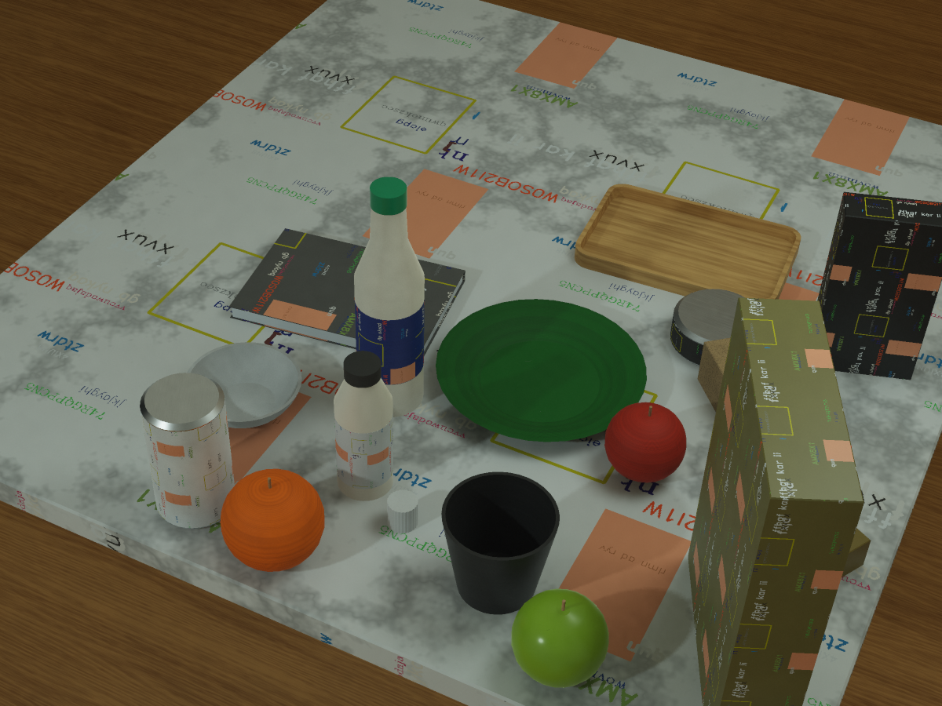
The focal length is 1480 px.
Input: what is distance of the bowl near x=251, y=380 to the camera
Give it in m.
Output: about 1.35 m
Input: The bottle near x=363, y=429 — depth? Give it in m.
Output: about 1.20 m
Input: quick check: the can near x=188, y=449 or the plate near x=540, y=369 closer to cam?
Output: the can
